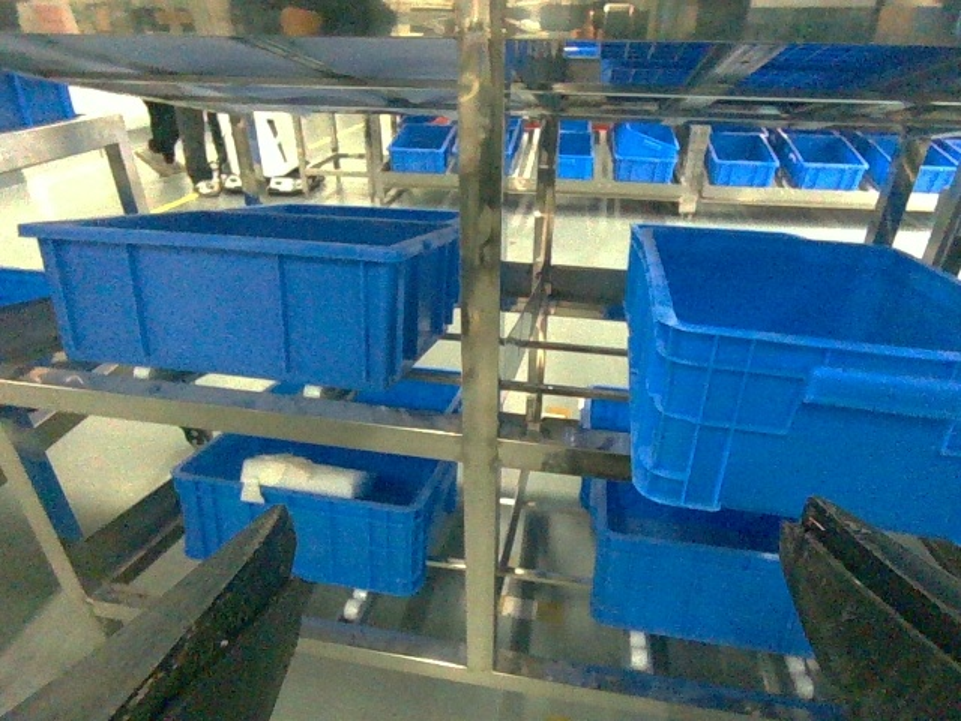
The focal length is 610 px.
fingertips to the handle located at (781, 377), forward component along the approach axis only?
0.307 metres

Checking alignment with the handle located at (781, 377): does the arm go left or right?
right

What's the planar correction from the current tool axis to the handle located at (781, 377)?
0.205 metres to the right and 0.157 metres down

